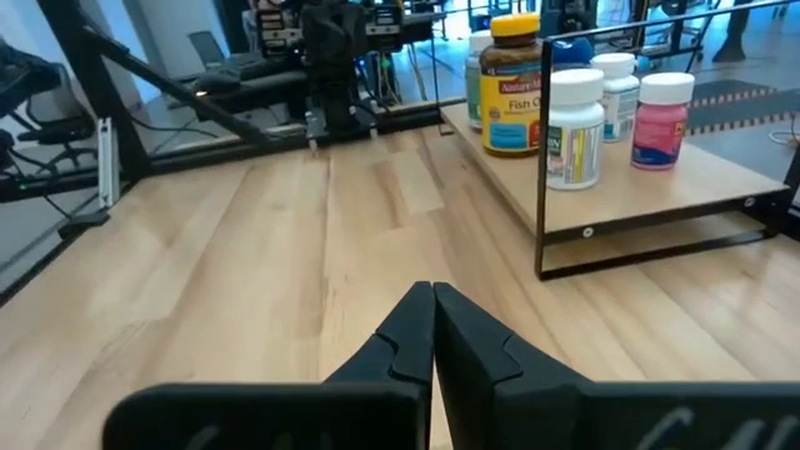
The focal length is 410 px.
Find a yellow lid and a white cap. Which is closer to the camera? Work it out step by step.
Yellow lid: at (518, 24), depth: about 38.1 cm
White cap: at (668, 88), depth: about 32.8 cm
Compare the depths: 32.8 < 38.1
Closer to the camera: white cap
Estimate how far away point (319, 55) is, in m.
0.494
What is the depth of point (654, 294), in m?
0.298
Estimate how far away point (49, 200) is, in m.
0.679
